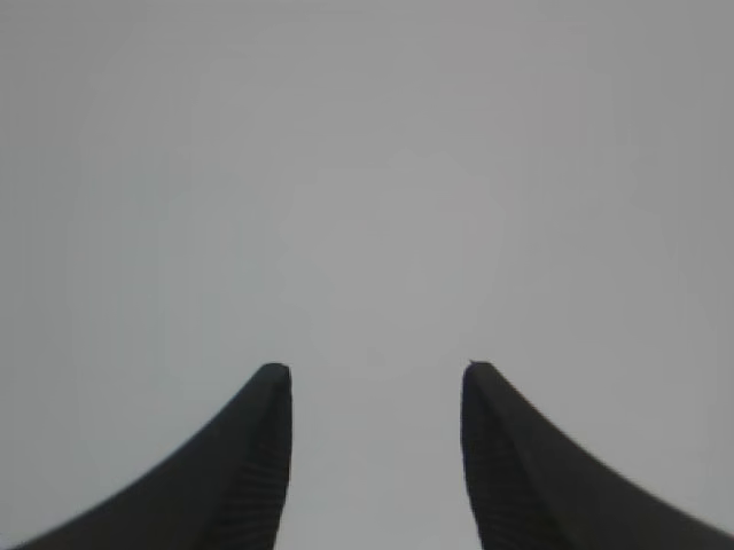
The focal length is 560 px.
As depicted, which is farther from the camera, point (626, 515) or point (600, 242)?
point (600, 242)

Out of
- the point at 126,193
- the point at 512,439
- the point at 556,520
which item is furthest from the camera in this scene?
the point at 126,193

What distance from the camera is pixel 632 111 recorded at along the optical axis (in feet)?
1.165

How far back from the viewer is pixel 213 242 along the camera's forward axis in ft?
1.084

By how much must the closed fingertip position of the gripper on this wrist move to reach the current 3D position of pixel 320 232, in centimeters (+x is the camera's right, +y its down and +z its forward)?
(-3.0, -4.6, 21.5)

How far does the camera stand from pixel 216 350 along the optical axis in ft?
1.067

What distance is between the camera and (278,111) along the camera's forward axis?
1.114 ft

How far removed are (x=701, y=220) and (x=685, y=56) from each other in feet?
0.344

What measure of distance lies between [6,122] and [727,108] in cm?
43.6

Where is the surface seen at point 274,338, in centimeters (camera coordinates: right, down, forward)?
(-5.4, 4.8, 32.8)

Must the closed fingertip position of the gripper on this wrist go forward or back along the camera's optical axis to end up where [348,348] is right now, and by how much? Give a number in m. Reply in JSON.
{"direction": "forward", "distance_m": 0.211}

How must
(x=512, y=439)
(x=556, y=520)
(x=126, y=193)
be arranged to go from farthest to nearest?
1. (x=126, y=193)
2. (x=512, y=439)
3. (x=556, y=520)

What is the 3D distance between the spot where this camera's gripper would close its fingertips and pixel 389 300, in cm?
21.5

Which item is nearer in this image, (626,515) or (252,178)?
(626,515)

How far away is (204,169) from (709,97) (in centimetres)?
31.7

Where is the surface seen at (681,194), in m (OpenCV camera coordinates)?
(0.196, -0.039, 0.354)

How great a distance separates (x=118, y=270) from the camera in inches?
12.78

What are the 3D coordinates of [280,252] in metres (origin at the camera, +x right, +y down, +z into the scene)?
(-0.051, -0.002, 0.333)

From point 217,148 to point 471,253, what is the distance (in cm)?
16.4

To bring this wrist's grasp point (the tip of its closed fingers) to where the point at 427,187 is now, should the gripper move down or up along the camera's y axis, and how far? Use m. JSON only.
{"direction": "up", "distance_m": 0.074}

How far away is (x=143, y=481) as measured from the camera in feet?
0.251

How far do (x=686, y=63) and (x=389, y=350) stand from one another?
26.1cm

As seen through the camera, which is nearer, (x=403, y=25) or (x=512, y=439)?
(x=512, y=439)

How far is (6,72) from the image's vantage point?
12.92 inches

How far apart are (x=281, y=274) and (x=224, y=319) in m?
0.042

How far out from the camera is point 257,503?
93 mm

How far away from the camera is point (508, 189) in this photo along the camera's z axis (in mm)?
345
